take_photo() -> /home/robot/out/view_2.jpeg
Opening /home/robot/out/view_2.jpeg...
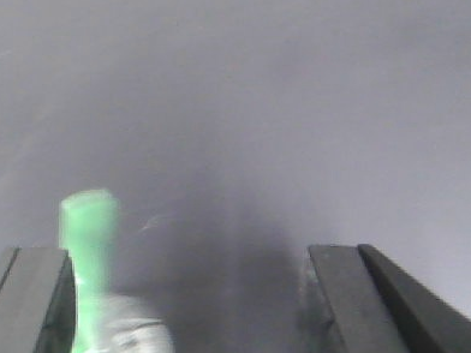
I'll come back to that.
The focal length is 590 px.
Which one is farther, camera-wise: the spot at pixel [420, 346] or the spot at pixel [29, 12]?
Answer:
The spot at pixel [29, 12]
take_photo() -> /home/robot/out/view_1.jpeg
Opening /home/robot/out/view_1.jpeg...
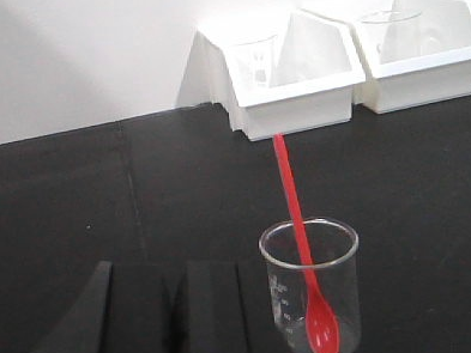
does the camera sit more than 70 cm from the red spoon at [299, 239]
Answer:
No
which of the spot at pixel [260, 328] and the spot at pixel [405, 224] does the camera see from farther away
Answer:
The spot at pixel [405, 224]
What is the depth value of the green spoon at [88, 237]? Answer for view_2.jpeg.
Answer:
Around 22.1 cm
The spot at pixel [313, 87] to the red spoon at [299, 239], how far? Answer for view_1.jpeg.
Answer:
Around 34.0 cm
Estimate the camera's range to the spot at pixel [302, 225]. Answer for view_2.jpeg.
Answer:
Around 21.2 cm
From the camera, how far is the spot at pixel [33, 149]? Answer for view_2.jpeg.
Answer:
Around 23.4 cm
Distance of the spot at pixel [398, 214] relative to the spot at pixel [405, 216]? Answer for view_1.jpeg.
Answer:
Around 0.6 cm
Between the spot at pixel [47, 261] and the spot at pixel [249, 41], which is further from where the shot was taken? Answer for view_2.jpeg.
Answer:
The spot at pixel [249, 41]
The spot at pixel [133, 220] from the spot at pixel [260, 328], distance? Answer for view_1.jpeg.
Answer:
Around 48.4 cm
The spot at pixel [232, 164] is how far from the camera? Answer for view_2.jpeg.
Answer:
Around 22.1 cm
